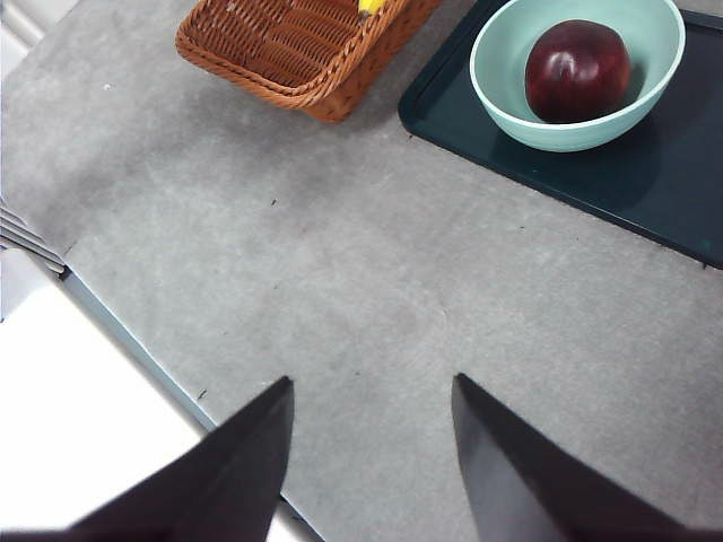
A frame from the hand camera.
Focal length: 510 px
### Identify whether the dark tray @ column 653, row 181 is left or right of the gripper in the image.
right

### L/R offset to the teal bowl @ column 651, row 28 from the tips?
right by 17.0 cm

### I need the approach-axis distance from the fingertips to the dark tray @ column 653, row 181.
roughly 21.0 cm

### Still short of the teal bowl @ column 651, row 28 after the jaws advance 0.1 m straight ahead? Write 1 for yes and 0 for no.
1

